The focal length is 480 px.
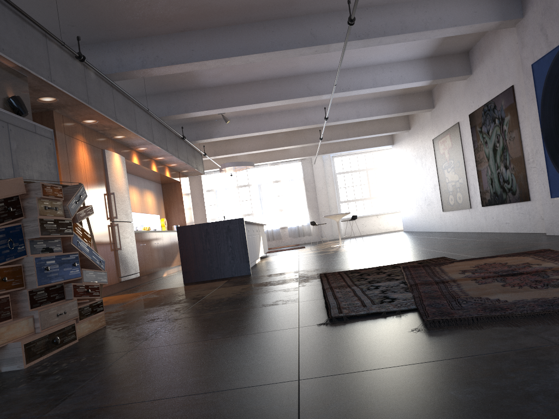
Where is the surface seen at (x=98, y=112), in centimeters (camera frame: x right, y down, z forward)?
(-293, -156, 702)

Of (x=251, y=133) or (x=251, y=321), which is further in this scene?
(x=251, y=133)

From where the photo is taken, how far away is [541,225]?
8416 mm

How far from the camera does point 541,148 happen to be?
25.0 ft

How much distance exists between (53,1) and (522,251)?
263 inches

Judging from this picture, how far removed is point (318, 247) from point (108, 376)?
12.4 m

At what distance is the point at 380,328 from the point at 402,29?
20.2 feet

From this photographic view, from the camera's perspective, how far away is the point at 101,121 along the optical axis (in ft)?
24.7

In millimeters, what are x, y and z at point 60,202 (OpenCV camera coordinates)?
(-1931, -145, 3901)

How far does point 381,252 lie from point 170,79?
17.7 ft

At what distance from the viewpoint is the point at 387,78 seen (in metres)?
10.5

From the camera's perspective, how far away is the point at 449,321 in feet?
8.64

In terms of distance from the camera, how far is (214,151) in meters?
16.3

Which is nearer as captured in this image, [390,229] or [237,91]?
[237,91]

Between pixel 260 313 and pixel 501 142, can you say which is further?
pixel 501 142

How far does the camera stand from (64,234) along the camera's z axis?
12.5 feet

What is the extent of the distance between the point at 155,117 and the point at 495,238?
7.06 metres

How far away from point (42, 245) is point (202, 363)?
74.4 inches

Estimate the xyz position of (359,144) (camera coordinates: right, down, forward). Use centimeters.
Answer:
(235, -299, 1917)

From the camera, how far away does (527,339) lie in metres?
2.17

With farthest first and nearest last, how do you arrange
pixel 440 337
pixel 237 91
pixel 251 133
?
pixel 251 133, pixel 237 91, pixel 440 337

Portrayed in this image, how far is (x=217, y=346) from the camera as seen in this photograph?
291 centimetres

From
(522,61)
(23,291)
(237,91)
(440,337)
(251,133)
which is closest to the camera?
(440,337)
